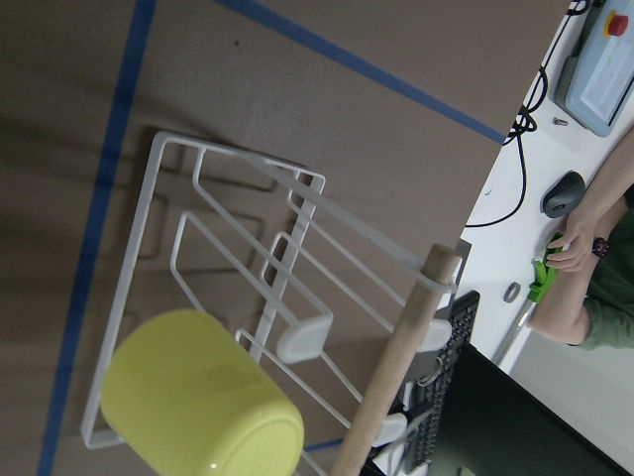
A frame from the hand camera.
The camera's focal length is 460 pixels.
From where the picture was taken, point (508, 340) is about 106.7 centimeters away.
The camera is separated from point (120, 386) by 21.1 centimeters.
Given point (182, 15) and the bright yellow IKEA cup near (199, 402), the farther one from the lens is point (182, 15).
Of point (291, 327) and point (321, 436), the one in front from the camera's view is point (291, 327).
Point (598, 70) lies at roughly 72.1 centimeters from the camera.
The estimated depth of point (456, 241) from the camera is 53.8 centimeters.
